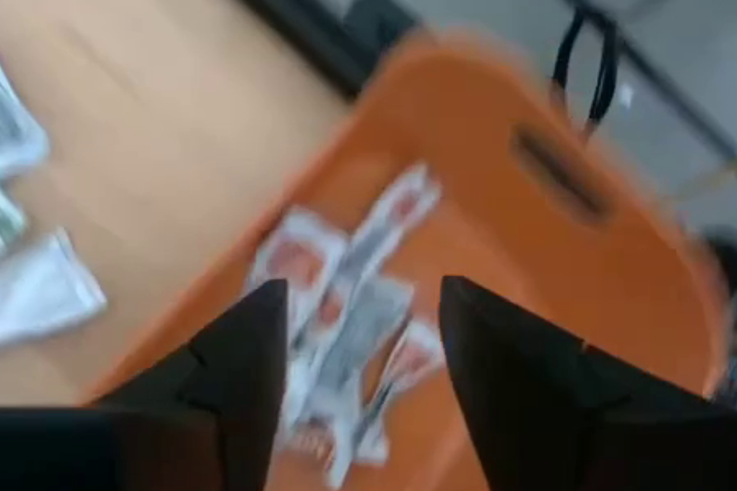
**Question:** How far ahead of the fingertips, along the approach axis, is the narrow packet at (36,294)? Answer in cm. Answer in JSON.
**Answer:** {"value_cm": 6.8}

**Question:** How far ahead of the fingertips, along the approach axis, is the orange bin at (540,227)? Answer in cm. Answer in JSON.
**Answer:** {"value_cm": 9.4}

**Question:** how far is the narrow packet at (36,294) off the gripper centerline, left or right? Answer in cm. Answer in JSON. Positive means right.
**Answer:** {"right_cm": -10.7}

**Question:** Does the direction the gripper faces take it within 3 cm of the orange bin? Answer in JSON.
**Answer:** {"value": false}

